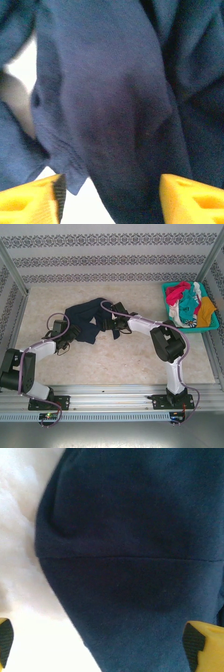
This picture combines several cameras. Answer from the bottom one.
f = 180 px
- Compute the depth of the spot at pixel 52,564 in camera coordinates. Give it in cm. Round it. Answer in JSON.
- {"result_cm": 11}
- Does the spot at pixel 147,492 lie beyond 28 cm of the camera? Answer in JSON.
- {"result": false}
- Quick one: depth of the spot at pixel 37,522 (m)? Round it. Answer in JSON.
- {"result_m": 0.11}
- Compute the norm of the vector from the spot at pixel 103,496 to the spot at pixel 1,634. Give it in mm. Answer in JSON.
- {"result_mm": 92}
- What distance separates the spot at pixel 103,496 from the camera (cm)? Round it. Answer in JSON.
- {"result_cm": 11}
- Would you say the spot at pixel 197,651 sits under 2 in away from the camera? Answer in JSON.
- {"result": false}
